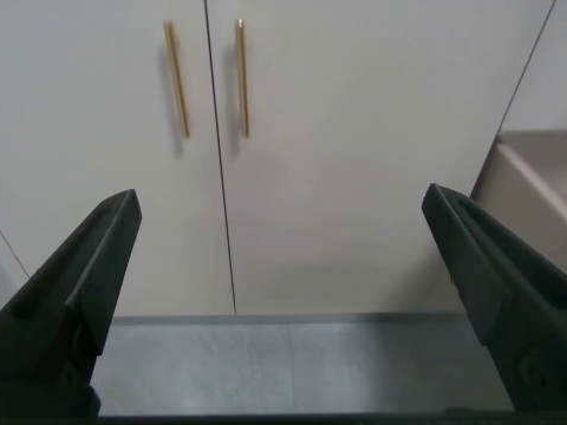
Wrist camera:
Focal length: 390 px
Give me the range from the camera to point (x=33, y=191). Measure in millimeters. Maybe 567 millimeters.
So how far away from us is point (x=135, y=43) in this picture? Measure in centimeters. Its depth is about 44.2 centimeters.
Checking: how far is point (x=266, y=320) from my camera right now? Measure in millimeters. Somewhere near 903 millimeters.
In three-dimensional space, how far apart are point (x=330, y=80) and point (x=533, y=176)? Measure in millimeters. 327 millimeters or so.
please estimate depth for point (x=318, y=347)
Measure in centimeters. I'd say 87.5 centimeters.
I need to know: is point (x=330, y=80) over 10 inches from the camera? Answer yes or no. Yes.
